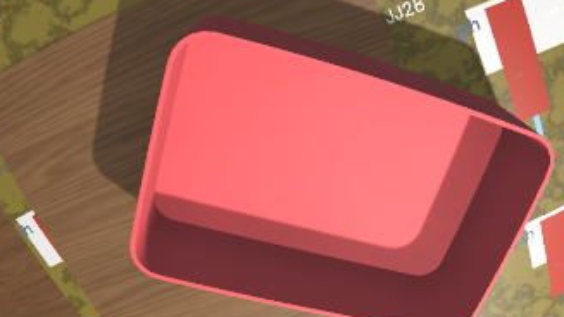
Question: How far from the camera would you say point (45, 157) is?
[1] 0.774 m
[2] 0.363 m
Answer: [2] 0.363 m

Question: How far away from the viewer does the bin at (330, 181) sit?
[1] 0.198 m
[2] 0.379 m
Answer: [2] 0.379 m

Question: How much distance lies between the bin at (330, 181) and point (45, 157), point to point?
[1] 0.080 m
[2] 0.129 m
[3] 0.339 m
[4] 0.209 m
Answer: [4] 0.209 m

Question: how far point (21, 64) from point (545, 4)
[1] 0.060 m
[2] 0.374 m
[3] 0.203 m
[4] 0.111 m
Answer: [2] 0.374 m

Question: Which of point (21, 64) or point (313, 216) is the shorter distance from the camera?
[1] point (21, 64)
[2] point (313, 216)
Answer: [1] point (21, 64)

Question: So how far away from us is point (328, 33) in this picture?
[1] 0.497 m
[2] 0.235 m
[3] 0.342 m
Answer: [3] 0.342 m

